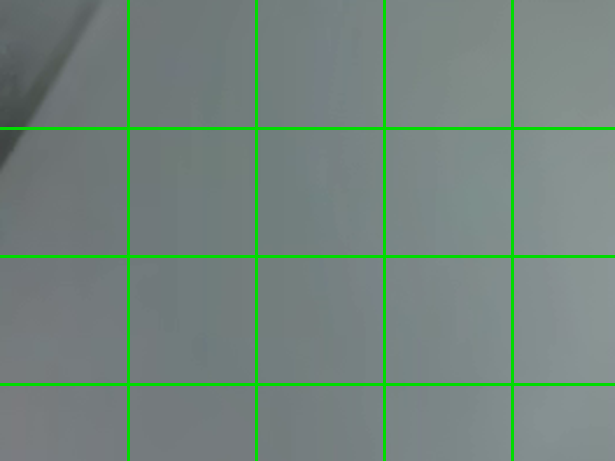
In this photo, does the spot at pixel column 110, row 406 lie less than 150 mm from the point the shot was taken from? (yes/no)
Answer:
No
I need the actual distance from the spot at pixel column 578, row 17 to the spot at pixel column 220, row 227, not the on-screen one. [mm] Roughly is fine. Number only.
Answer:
60
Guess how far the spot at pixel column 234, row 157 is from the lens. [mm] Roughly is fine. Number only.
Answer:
209
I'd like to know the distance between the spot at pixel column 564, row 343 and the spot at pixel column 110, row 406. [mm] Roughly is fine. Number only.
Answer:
66
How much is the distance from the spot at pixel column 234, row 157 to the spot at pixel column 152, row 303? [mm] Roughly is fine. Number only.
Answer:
24
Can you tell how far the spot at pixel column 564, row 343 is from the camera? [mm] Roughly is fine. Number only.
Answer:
195
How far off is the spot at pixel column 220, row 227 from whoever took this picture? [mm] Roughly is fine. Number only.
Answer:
208
